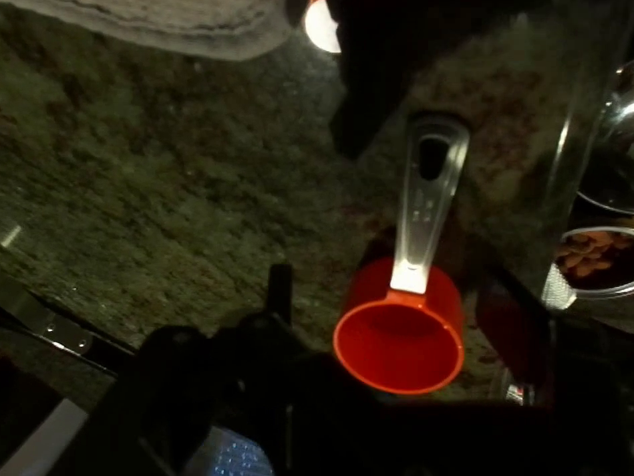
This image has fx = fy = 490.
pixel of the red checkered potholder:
Not in the image.
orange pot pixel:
(400, 350)
